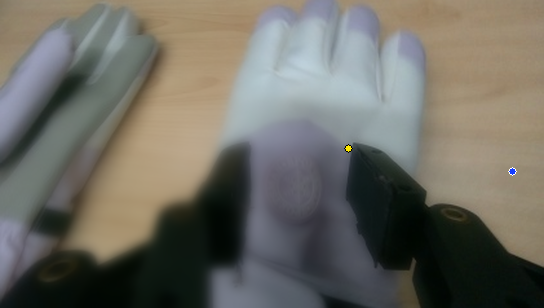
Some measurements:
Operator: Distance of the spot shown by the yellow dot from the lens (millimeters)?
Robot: 117 millimetres
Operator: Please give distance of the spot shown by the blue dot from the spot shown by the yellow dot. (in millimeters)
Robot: 97 millimetres
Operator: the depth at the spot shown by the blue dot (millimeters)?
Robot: 143 millimetres
